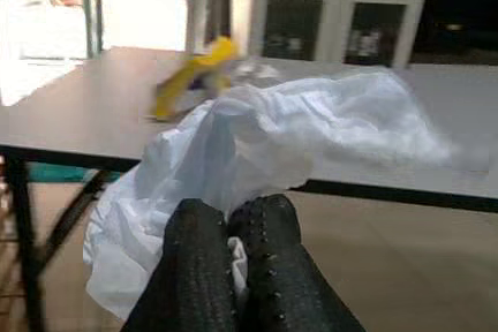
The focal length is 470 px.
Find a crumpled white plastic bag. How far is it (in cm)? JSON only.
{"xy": [287, 149], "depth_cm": 9.9}
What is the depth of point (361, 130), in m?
0.103
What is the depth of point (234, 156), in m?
0.102
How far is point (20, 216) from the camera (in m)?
0.641
